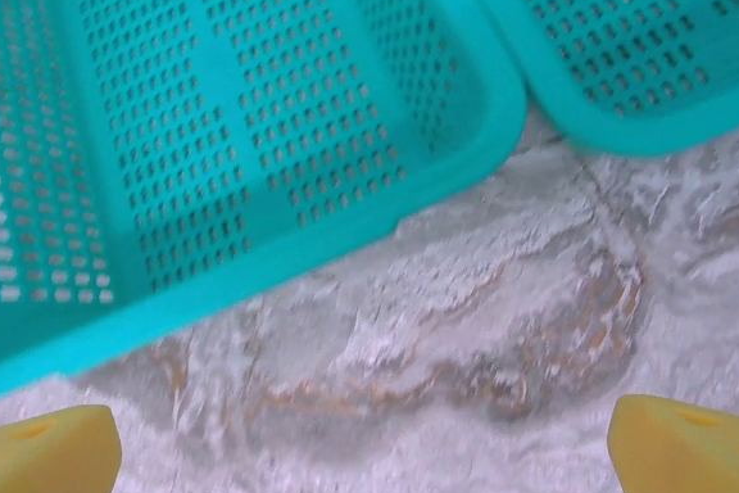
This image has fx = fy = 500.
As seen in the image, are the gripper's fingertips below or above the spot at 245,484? Above.
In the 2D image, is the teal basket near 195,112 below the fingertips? No.
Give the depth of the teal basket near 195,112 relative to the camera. 32.3cm.
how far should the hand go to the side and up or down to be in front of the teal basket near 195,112 Left by 10.5cm / up by 0.5cm.
